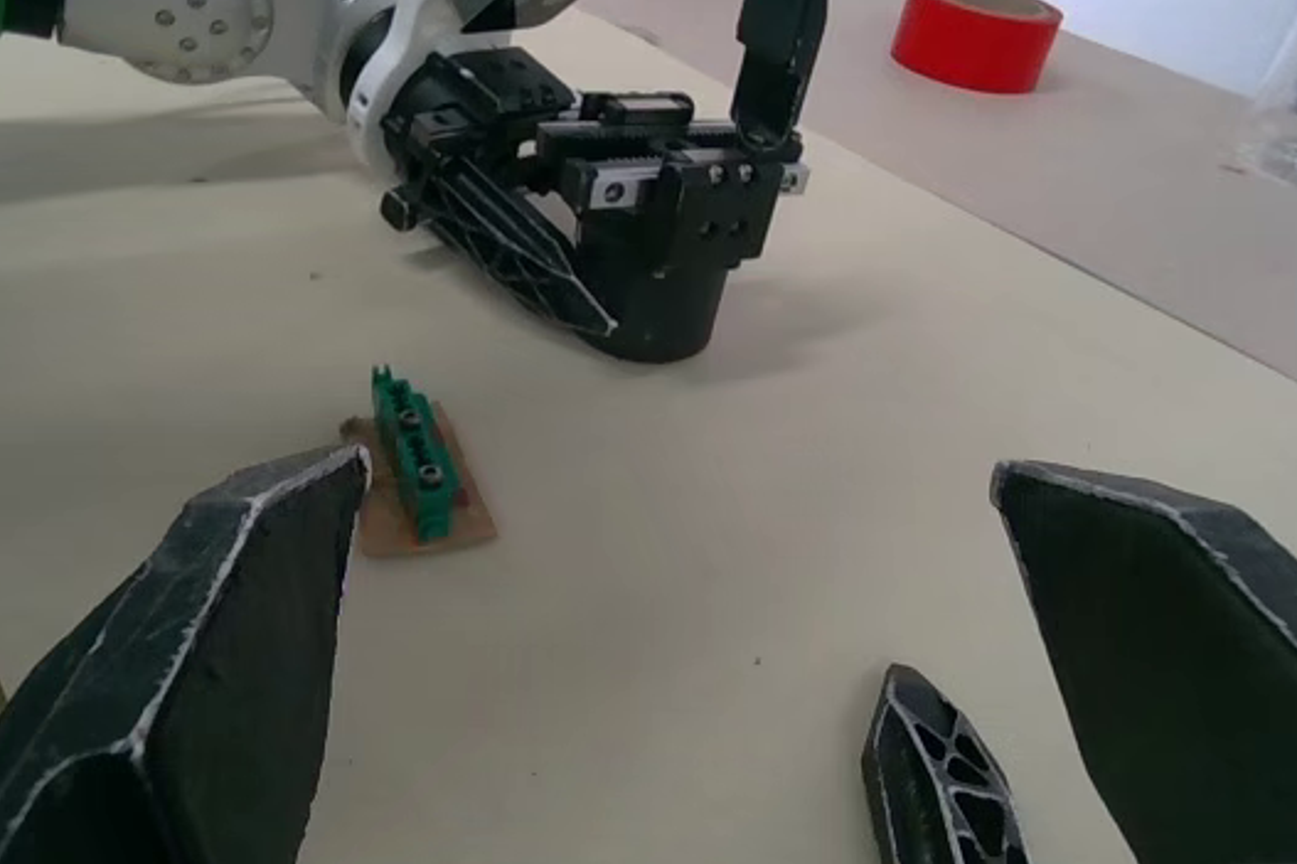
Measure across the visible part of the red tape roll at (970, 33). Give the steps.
True size: about 9.1 cm
Edges: (902, 12), (1045, 56)
Size in pixels = sqrt((1045 - 902)^2 + (56 - 12)^2) = 150 px
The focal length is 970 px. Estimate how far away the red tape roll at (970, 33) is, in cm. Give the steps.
Depth = focal length * true size / size in pixels = 970 * 9.1 / 150 = 58.8 cm
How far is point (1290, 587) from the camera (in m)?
0.07
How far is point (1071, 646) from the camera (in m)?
0.09
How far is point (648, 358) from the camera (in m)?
0.29
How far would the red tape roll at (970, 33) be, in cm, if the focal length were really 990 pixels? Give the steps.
Depth = focal length * true size / size in pixels = 990 * 9.1 / 150 = 60.1 cm
